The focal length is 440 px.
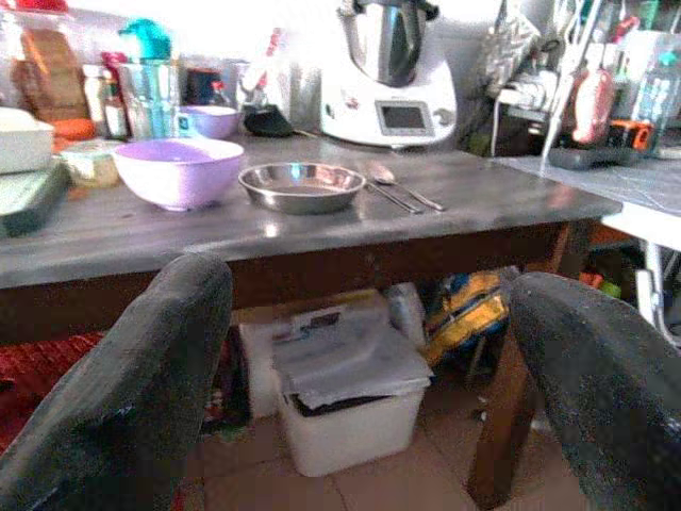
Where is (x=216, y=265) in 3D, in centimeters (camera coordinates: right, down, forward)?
(-2.8, 0.2, 9.4)

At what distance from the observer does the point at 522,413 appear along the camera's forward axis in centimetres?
82.7

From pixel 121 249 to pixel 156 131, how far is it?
0.333m

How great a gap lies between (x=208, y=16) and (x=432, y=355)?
0.979 meters

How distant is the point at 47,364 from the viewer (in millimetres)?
645

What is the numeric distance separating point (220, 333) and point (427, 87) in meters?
0.961

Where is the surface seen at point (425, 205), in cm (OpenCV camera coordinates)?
(10.5, -6.4, 56.7)

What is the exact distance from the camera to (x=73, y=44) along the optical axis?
87.1 centimetres

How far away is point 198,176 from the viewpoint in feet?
1.537

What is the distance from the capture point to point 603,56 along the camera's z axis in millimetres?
1061

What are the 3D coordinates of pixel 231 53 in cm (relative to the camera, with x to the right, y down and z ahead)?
(-26.5, -47.3, 101.4)

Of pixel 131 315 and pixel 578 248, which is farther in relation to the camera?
pixel 578 248

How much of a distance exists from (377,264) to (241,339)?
1.987ft

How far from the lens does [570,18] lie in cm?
106.8

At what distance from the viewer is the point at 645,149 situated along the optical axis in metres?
1.016

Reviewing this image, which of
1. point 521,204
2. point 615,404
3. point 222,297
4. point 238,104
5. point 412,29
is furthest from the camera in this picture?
point 238,104

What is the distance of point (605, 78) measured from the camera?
912 millimetres

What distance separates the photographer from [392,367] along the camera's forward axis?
3.276ft

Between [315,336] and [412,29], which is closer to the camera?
[412,29]

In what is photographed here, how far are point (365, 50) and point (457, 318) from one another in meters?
0.653

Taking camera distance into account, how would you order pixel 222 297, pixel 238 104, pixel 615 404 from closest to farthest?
pixel 615 404 < pixel 222 297 < pixel 238 104

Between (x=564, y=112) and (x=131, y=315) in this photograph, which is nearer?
(x=131, y=315)

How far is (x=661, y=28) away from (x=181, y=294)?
4.697 ft
